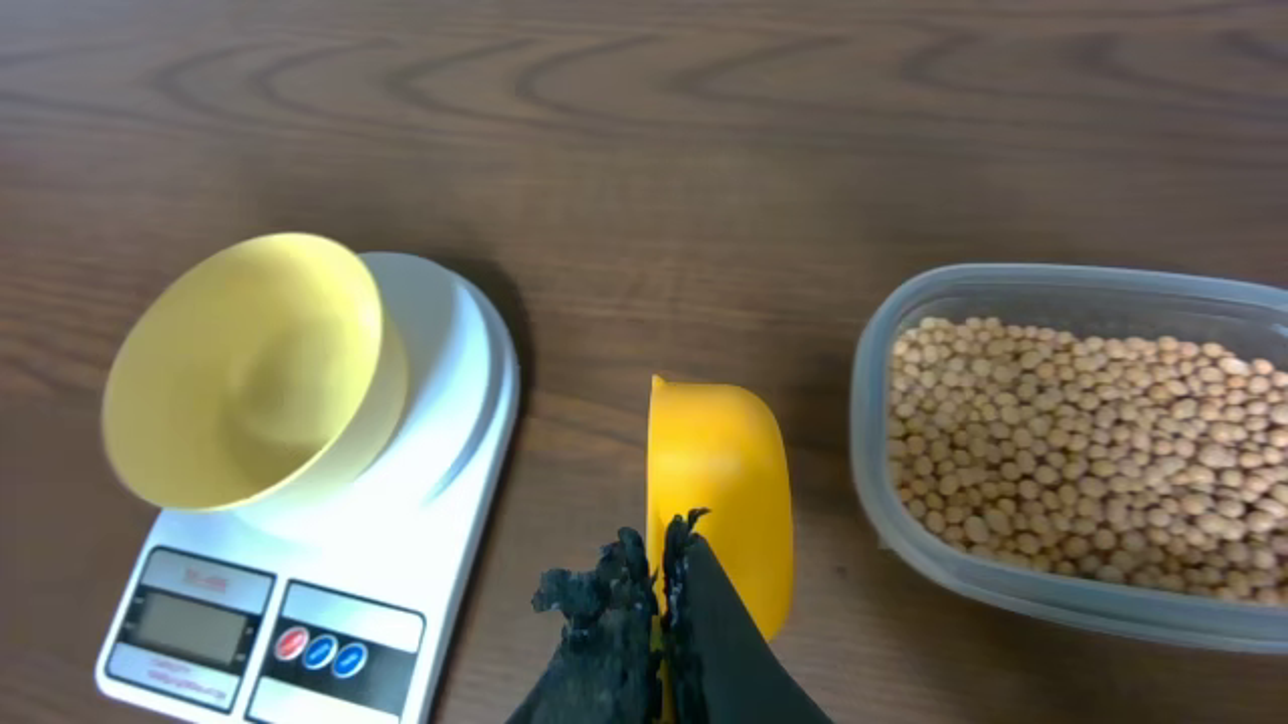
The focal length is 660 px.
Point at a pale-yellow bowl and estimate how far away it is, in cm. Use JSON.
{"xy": [256, 381], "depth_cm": 30.2}
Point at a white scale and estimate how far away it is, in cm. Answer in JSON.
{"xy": [284, 622], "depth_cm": 27.2}
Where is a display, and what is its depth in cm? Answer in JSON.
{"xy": [186, 626], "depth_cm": 27.9}
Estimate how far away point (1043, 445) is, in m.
0.224
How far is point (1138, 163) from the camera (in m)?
0.332
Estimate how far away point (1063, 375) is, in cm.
23.7
